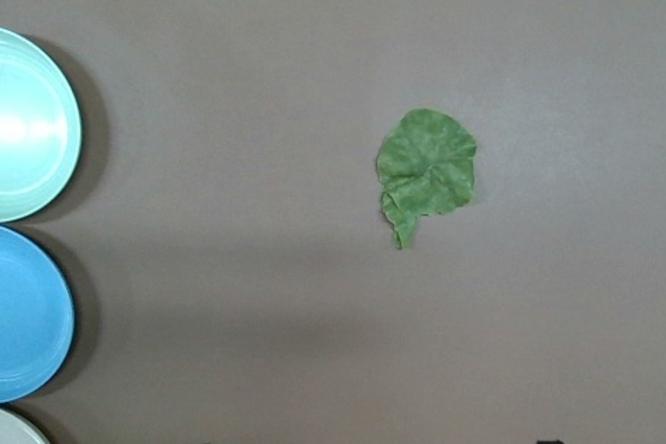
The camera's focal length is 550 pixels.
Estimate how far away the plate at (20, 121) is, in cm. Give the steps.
Real size: about 18.4 cm
Opposite edges: (20, 35), (20, 217)
Size in the image = 217 - 35 = 182 px
Distance = focal length * real size / size in the image = 550 * 18.4 / 182 = 55.6 cm
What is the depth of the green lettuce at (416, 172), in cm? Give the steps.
Real size: about 11.3 cm
Opposite edges: (382, 198), (469, 135)
Size in the image = sqrt((469 - 382)^2 + (198 - 135)^2) = 107 px
Distance = focal length * real size / size in the image = 550 * 11.3 / 107 = 58.1 cm
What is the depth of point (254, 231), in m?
0.592
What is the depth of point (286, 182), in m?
0.585
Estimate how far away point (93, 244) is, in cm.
59.3
